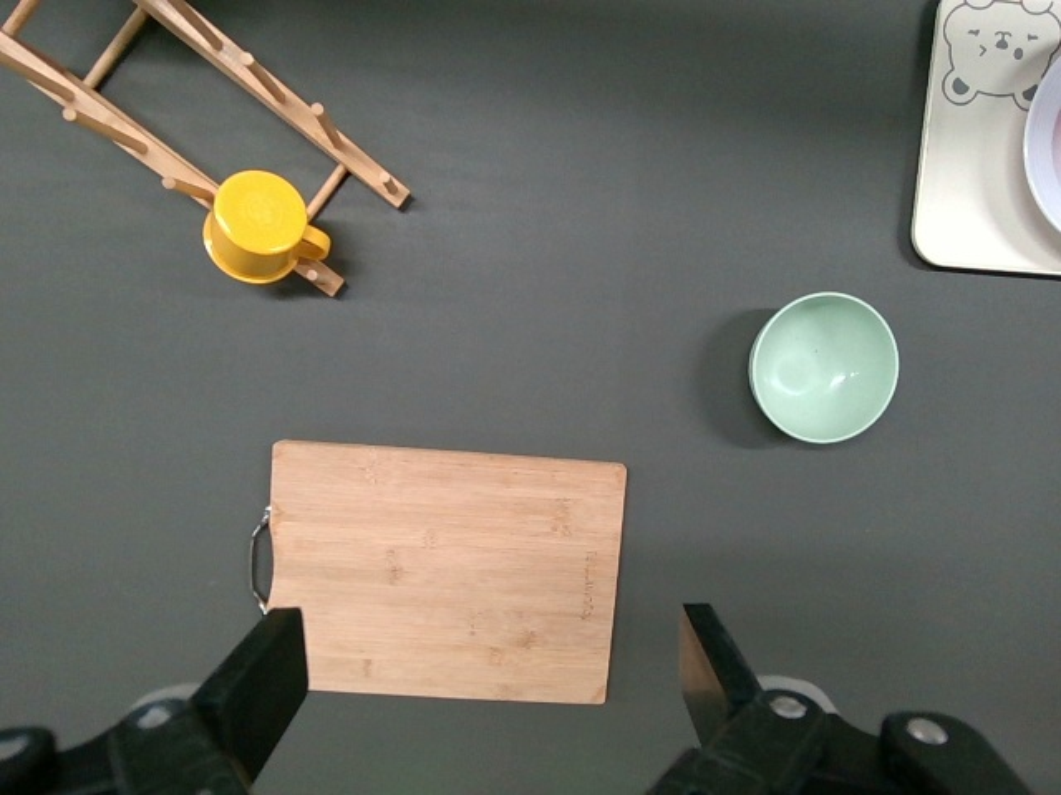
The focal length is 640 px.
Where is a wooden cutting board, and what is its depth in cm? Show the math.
Position in the image: (451, 575)
Opposite edges: (274, 563), (615, 585)
Size in pixels = sqrt((615 - 274)^2 + (585 - 563)^2) = 342 px
Actual size ≈ 32.6 cm
Distance = focal length * actual size / size in pixels = 640 * 32.6 / 342 = 61.0 cm
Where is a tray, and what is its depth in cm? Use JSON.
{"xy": [978, 219], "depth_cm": 61.8}
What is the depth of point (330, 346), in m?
0.60
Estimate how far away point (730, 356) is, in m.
0.62
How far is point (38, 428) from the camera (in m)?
0.59
